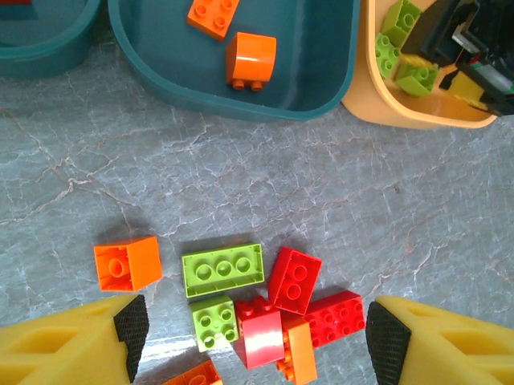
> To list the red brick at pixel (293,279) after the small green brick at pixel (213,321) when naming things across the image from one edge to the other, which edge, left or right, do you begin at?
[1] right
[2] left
2
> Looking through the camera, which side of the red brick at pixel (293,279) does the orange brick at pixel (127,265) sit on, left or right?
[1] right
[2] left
2
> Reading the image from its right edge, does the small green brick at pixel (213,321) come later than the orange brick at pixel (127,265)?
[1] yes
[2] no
2
